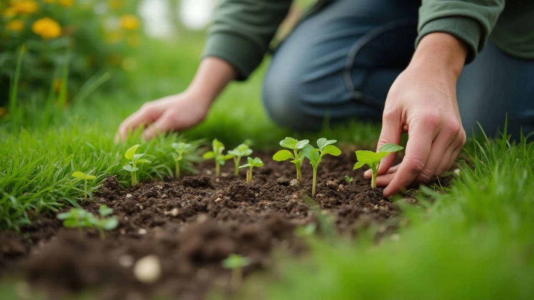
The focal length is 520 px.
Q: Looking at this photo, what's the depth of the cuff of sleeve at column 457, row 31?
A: approximately 69.4 cm
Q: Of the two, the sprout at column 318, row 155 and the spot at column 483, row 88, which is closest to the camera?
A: the sprout at column 318, row 155
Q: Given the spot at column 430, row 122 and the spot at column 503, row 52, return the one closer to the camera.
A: the spot at column 430, row 122
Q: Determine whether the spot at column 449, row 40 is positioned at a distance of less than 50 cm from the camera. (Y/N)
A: N
